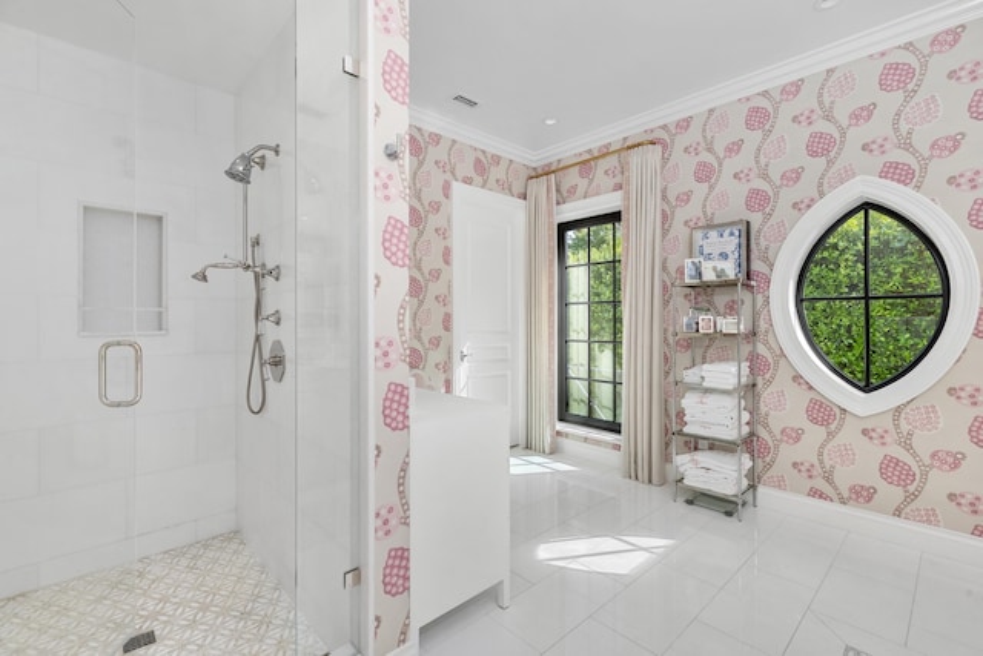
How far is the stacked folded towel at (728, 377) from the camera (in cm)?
278.1
